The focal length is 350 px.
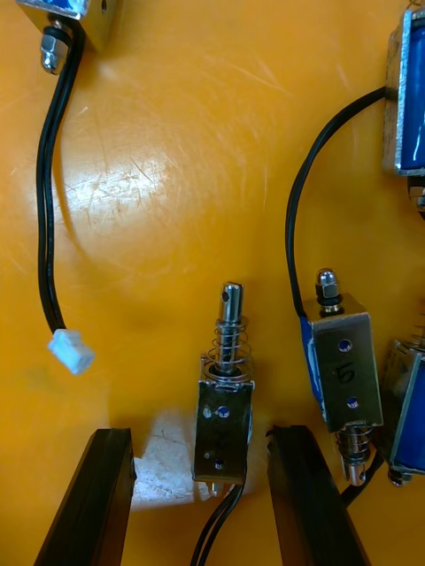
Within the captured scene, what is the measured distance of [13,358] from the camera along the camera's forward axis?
103mm

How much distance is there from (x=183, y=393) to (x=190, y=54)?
9.0 centimetres

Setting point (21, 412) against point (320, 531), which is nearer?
point (320, 531)

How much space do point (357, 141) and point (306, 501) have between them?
8.3 cm

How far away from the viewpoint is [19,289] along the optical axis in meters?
0.098

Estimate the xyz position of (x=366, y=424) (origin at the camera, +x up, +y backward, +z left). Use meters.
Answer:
(-0.036, -0.083, -0.039)

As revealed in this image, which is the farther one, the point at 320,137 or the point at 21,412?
the point at 21,412

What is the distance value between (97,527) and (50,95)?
10.0cm

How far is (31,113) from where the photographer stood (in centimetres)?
8.9

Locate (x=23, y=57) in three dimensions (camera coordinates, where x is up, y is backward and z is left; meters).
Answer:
(0.054, -0.086, 0.045)

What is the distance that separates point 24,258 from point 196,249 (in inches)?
1.90

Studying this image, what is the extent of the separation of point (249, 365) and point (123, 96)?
7.6 centimetres

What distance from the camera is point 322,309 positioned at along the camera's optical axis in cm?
8.5

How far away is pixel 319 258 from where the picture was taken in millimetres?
91

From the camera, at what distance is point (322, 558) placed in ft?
0.200

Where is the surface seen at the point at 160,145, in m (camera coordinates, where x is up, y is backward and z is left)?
(0.033, -0.088, 0.011)

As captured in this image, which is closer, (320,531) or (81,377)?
(320,531)

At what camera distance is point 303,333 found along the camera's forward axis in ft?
0.289

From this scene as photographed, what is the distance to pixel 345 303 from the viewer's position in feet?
0.283

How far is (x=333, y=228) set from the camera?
0.089 metres
